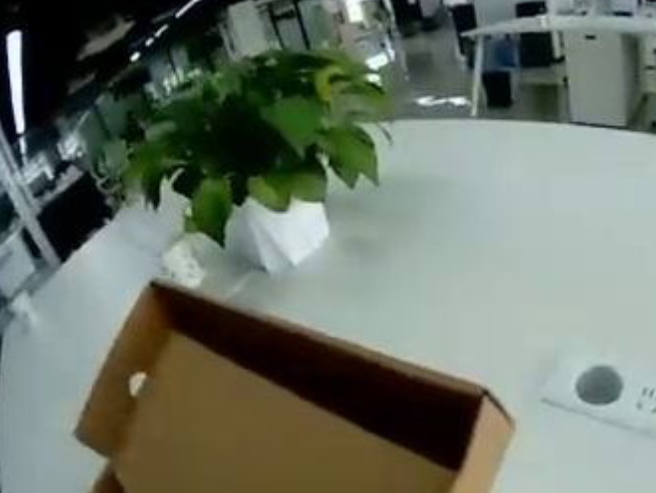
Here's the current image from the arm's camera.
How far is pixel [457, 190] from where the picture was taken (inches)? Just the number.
25

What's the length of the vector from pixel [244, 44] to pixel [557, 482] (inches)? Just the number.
268

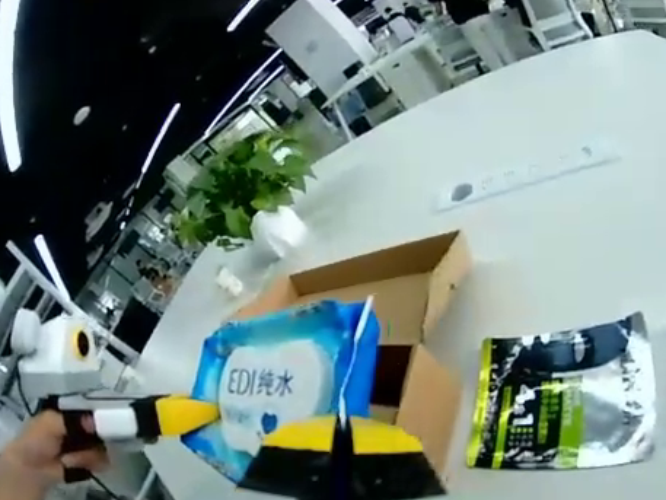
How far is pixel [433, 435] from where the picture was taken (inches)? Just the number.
8

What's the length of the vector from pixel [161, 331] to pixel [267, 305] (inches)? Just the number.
45

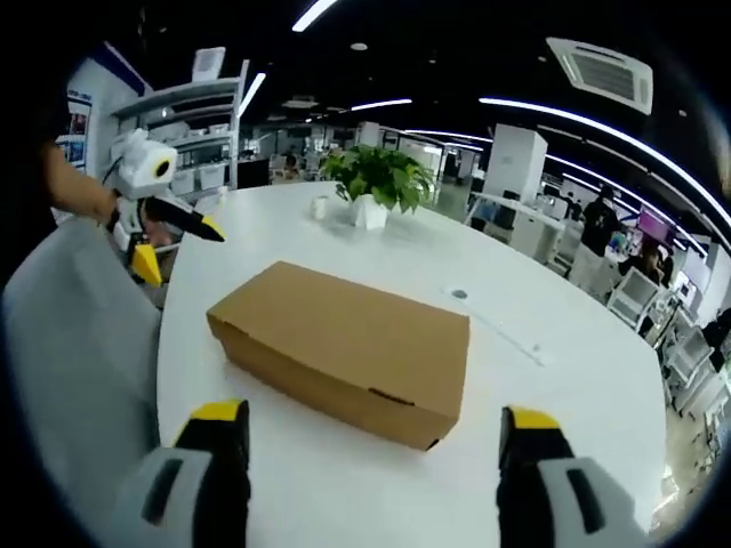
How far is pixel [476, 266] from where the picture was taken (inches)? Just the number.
27

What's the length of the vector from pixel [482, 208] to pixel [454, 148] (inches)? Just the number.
115

